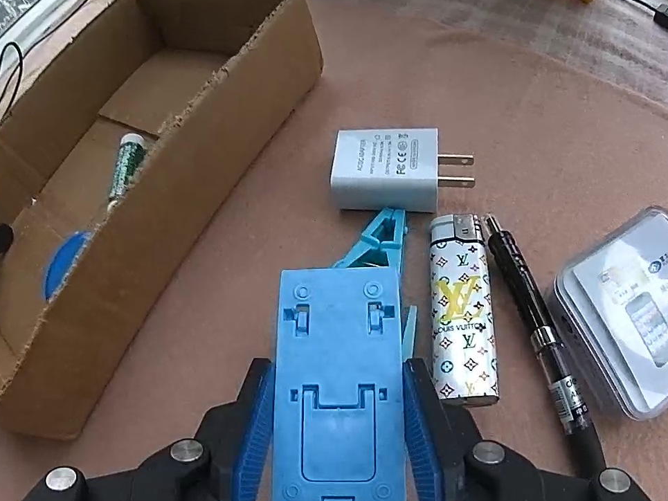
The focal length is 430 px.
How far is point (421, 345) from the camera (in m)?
0.17
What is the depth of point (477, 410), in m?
0.15
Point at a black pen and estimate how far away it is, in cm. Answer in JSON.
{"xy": [585, 446], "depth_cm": 12.9}
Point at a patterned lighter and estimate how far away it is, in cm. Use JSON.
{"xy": [463, 334], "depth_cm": 14.6}
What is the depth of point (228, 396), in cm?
17.5
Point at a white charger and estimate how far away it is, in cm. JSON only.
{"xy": [382, 168], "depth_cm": 18.2}
